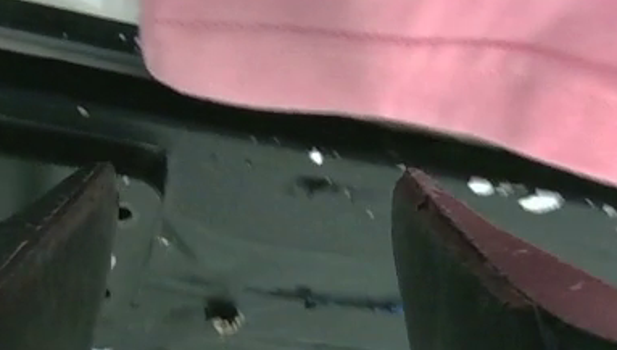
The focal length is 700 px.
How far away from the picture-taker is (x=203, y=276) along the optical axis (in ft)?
0.676

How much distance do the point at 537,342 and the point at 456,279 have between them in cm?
2.8

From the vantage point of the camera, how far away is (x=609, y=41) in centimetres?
14.4

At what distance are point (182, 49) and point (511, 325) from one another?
3.36 inches

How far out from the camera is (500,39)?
14.3 cm

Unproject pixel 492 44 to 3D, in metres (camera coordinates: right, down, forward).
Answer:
(0.037, -0.027, 0.144)

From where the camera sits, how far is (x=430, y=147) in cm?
17.3

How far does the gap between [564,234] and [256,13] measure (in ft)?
0.377

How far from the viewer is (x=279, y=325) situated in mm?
231

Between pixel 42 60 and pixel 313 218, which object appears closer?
pixel 42 60

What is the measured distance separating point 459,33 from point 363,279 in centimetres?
9.5

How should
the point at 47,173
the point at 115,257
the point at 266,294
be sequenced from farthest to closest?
1. the point at 266,294
2. the point at 115,257
3. the point at 47,173

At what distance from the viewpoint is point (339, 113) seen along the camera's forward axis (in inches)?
6.64

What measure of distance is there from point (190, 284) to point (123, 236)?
33 millimetres

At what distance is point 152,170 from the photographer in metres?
0.168

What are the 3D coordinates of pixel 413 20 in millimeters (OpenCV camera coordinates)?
(21, -31, 139)

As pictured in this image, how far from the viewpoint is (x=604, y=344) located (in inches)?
2.52

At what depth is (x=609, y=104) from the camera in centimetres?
15.1

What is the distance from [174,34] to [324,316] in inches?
4.79

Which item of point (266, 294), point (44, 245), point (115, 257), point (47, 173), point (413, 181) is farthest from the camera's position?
point (266, 294)

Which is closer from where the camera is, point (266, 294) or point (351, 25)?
point (351, 25)

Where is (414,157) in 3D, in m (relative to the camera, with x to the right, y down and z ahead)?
(0.026, -0.005, 0.174)

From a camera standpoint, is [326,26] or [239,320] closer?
[326,26]
